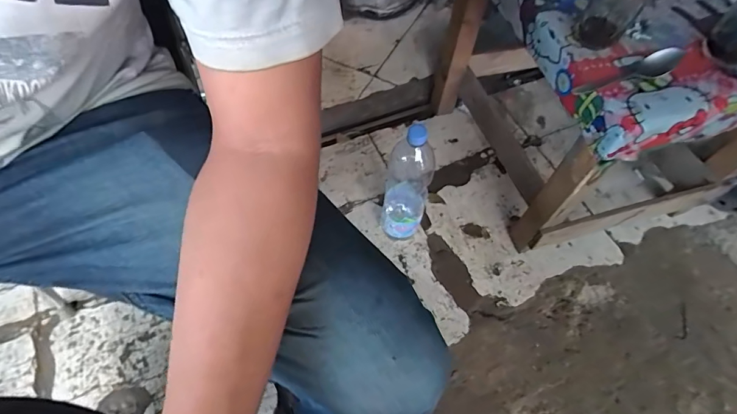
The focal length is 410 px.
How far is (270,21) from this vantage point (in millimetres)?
229

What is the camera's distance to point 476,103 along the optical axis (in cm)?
97.1

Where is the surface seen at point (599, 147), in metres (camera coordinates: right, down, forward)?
(0.327, -0.085, 0.575)

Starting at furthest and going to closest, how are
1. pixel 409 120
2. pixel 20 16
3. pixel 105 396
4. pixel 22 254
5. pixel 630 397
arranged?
1. pixel 409 120
2. pixel 630 397
3. pixel 105 396
4. pixel 22 254
5. pixel 20 16

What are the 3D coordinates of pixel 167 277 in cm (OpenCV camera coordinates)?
(-15.5, 5.4, 31.4)

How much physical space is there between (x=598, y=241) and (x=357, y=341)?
2.858ft

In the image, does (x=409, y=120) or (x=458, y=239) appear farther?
(x=409, y=120)

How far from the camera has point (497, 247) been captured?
36.72 inches

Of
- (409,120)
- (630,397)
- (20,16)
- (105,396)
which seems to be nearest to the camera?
(20,16)

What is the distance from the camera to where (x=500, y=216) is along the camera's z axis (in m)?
0.974

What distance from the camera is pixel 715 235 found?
106.2 cm

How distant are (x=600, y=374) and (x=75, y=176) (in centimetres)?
98.4

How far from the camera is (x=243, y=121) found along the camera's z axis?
10.45 inches

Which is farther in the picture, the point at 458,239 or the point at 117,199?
the point at 458,239

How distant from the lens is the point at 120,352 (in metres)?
0.774

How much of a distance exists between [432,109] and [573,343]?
0.659m

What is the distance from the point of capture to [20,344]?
0.768 m

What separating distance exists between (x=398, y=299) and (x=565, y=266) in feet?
2.472

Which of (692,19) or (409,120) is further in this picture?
(409,120)

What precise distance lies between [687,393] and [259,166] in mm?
1052

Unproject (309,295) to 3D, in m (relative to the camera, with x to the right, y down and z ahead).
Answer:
(-0.043, 0.064, 0.294)

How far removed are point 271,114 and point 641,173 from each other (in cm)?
114.0

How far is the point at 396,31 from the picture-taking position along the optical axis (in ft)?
3.820
